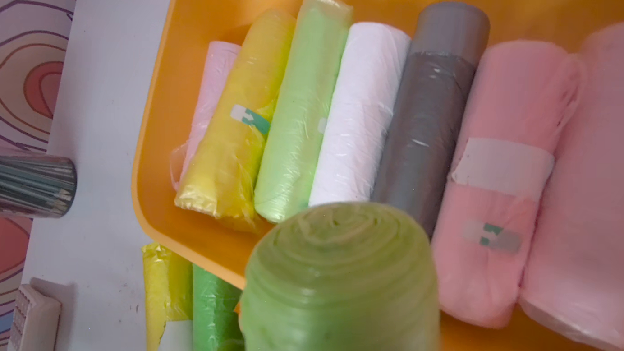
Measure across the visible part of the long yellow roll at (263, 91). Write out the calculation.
Actual span ~ 15.1 cm
Endpoints: (215, 216), (293, 17)
Apparent span = sqrt((293 - 215)**2 + (216 - 17)**2) = 214 px
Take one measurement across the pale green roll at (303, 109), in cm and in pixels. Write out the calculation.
Actual span ~ 3.9 cm
Endpoints: (277, 103), (327, 115)
Apparent span = sqrt((327 - 277)**2 + (115 - 103)**2) = 51 px
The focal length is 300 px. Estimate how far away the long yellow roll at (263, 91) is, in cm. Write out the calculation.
Distance from the camera = focal length * actual span / apparent span = 300 * 15.1 / 214 = 21.2 cm
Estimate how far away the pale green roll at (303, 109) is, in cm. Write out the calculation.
Distance from the camera = focal length * actual span / apparent span = 300 * 3.9 / 51 = 22.9 cm
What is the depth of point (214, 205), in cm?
21.4
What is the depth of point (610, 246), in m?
0.129
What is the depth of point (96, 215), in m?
0.405
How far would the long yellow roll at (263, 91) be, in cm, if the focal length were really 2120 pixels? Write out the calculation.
Distance from the camera = focal length * actual span / apparent span = 2120 * 15.1 / 214 = 149.6 cm
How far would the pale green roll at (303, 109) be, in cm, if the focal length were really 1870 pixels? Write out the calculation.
Distance from the camera = focal length * actual span / apparent span = 1870 * 3.9 / 51 = 143.0 cm
